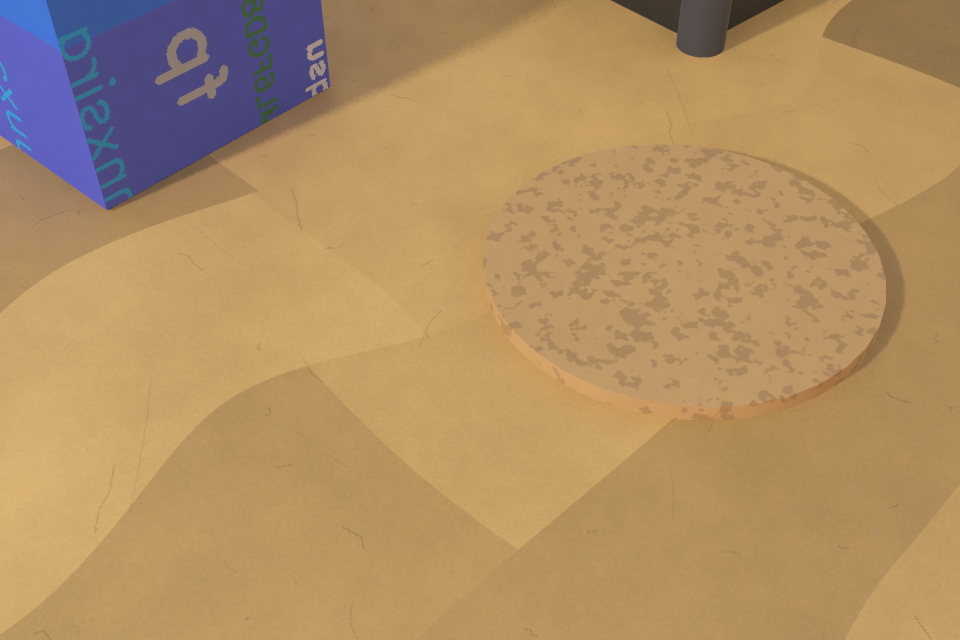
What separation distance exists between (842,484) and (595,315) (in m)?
0.061

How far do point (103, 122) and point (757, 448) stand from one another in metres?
0.163

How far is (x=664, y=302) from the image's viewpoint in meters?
0.249

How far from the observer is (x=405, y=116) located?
12.16 inches

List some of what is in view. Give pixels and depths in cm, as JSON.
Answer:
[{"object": "coaster", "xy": [684, 282], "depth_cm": 25.4}]

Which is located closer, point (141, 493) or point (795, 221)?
point (141, 493)

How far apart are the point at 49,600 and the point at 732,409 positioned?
0.434 feet

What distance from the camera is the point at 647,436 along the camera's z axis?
0.227 m

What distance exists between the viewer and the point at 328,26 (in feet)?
1.127

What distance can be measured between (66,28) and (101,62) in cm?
1.2

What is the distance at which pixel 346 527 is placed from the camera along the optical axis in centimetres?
21.2

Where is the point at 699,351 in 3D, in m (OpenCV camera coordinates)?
(0.046, 0.007, 0.239)

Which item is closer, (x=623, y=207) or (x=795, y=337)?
(x=795, y=337)

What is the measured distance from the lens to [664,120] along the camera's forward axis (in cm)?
30.7

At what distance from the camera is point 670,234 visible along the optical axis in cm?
26.6

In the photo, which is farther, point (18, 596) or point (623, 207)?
point (623, 207)

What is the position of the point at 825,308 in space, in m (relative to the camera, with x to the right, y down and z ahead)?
(0.075, -0.002, 0.248)

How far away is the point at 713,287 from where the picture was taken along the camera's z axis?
253 millimetres
